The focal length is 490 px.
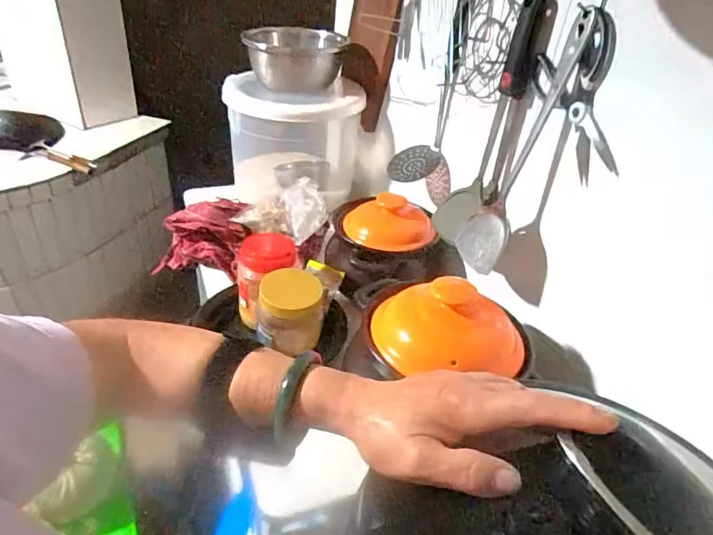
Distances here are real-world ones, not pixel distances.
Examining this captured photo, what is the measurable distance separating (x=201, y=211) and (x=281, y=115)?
0.257 m

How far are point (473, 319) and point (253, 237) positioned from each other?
417 millimetres

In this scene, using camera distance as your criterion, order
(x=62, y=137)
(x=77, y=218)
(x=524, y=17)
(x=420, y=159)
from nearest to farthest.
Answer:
(x=524, y=17) < (x=420, y=159) < (x=77, y=218) < (x=62, y=137)

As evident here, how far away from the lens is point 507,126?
2.437ft

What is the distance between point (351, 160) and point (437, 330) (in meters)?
0.777

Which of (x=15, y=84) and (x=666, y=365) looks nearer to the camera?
(x=666, y=365)

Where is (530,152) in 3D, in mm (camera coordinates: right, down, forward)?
(240, -158, 686)

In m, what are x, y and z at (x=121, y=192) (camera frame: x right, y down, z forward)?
(-0.852, -0.272, 1.737)

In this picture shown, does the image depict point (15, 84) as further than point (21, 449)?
Yes

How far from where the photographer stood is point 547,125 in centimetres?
65.8

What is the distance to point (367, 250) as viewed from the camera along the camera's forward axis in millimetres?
862

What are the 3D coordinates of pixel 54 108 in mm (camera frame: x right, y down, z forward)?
(-1383, -727, 2180)

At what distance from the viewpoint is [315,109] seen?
102.2 centimetres

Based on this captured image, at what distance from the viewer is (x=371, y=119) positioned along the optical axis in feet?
3.856

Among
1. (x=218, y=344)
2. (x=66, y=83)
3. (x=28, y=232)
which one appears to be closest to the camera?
(x=218, y=344)

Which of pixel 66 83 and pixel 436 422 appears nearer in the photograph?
pixel 436 422

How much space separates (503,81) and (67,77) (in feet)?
7.028

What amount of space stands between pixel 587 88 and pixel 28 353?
2.046ft

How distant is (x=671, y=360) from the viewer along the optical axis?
59.9 centimetres

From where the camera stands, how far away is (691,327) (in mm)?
579

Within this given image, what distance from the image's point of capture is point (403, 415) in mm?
291

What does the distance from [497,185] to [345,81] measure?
1.890 ft

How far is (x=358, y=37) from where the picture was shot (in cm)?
109.4
